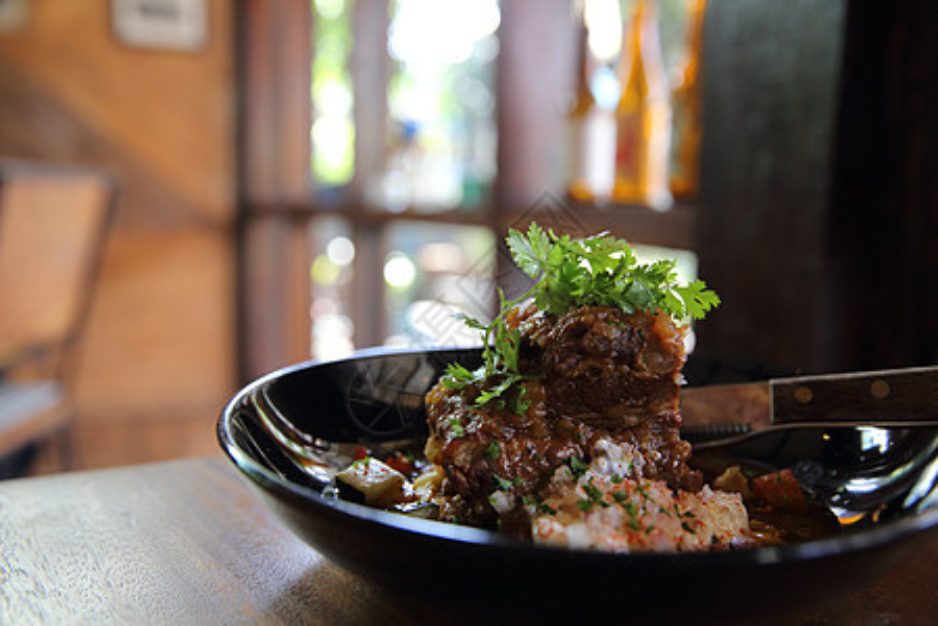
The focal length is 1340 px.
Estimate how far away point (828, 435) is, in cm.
46.1
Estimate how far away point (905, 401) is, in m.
0.420
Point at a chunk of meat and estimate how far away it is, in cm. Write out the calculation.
Position in the image: (563, 412)
Endpoints: (445, 470), (682, 349)
Size in pixels = sqrt((682 - 445)**2 + (470 - 349)**2) = 266 px
Actual size ~ 8.4 cm
Distance from the camera = focal length * actual size / size in pixels = 1340 * 8.4 / 266 = 42.3 cm
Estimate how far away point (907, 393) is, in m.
0.419
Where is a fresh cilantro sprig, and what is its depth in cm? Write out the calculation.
Position in the image: (572, 291)
Endpoints: (442, 378), (670, 259)
Size in pixels = sqrt((670 - 442)**2 + (378 - 259)**2) = 257 px
Actual size ~ 8.3 cm
Distance from the camera = focal length * actual size / size in pixels = 1340 * 8.3 / 257 = 43.3 cm
